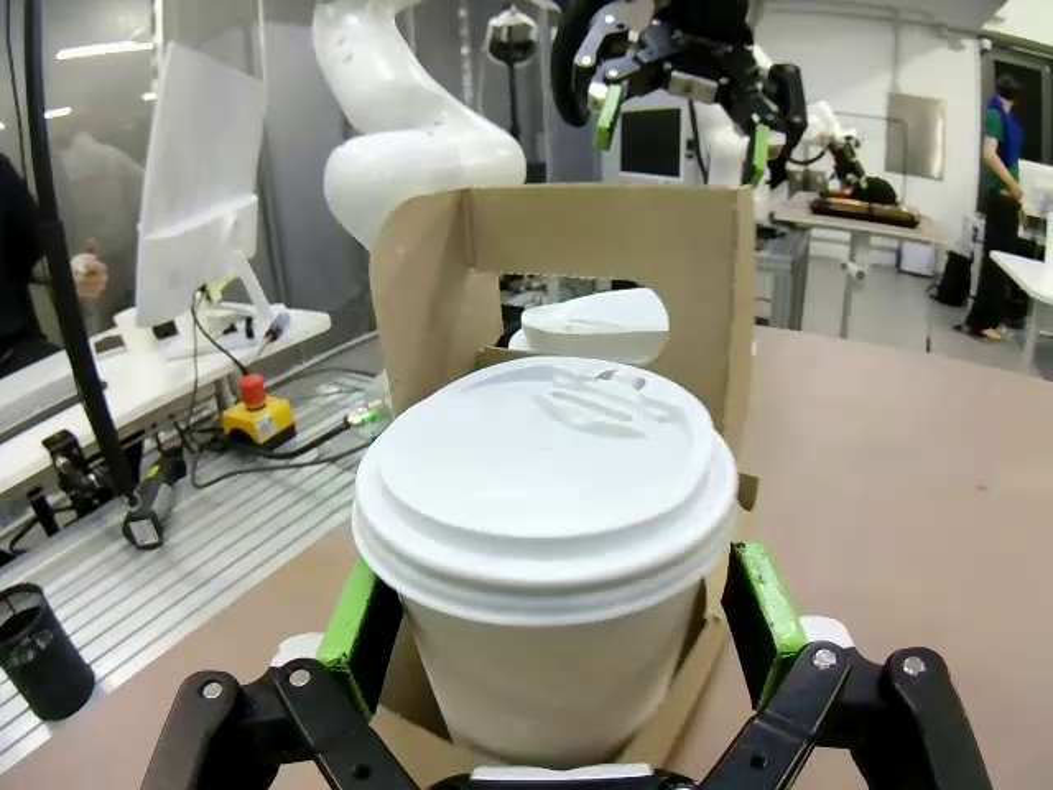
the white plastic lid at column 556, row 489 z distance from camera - 97 mm
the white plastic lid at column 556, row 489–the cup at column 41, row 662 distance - 527 mm
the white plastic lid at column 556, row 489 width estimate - 68 mm
